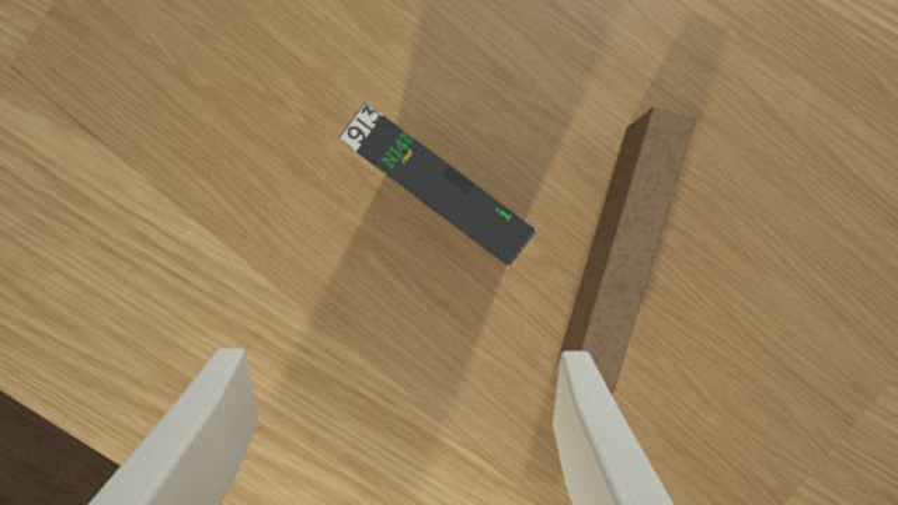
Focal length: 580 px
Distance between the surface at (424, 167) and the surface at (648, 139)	13.0 centimeters
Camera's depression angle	86 degrees
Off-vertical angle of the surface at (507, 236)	90 degrees
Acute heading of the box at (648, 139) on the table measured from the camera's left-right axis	74 degrees
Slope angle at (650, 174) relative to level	0 degrees
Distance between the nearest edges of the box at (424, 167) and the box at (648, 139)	4.5 centimeters
